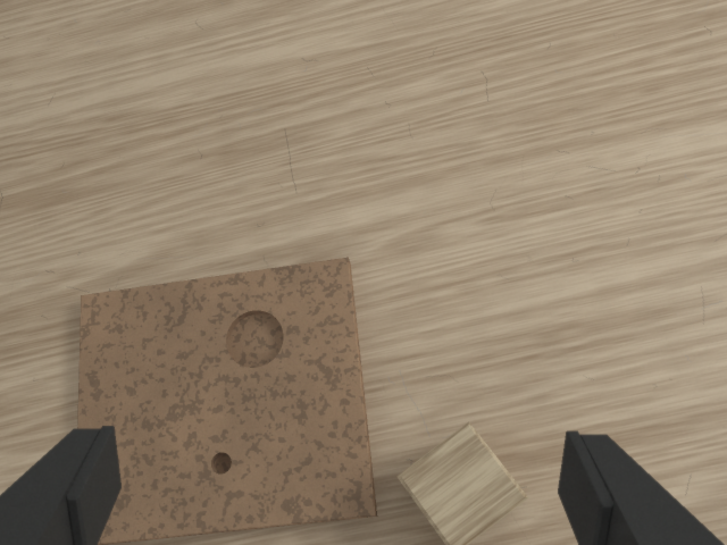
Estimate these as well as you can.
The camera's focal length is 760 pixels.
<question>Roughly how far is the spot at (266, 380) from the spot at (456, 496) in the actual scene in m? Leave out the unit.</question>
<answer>0.103</answer>
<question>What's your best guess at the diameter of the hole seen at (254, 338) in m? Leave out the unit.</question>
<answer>0.028</answer>
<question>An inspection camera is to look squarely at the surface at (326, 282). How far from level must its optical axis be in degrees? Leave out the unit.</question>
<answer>90</answer>
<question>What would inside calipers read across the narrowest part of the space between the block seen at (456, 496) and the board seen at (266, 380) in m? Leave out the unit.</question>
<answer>0.013</answer>
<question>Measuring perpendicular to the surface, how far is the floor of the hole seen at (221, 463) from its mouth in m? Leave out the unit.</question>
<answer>0.006</answer>
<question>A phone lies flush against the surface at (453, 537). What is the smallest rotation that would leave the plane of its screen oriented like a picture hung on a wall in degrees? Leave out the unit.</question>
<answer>89</answer>
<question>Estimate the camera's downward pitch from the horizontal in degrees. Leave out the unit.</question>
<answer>69</answer>
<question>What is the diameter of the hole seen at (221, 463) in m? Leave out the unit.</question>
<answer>0.009</answer>
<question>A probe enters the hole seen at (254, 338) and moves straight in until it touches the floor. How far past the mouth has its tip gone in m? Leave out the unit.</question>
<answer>0.006</answer>
